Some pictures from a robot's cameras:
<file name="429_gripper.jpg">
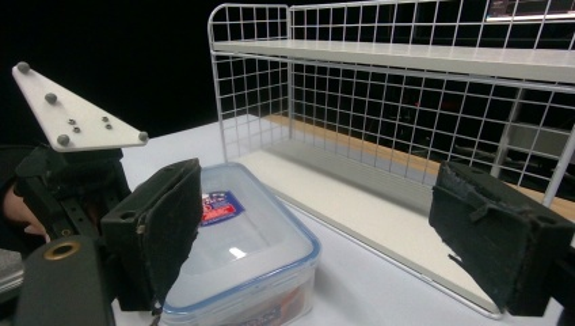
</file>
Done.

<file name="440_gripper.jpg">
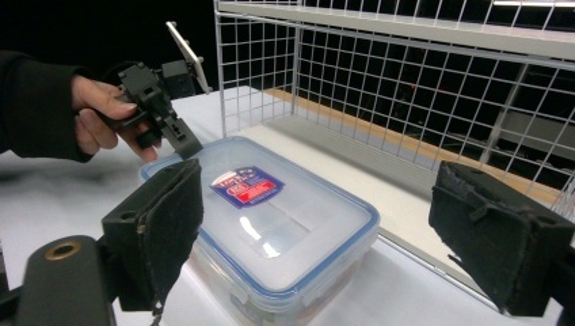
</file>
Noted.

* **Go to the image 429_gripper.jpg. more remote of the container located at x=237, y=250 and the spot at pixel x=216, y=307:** The container located at x=237, y=250.
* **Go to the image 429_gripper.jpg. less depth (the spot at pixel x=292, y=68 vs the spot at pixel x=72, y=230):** The spot at pixel x=72, y=230.
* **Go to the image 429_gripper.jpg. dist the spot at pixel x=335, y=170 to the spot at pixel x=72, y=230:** 34.2 centimetres.
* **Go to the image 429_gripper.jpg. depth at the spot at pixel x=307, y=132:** 62.7 centimetres.
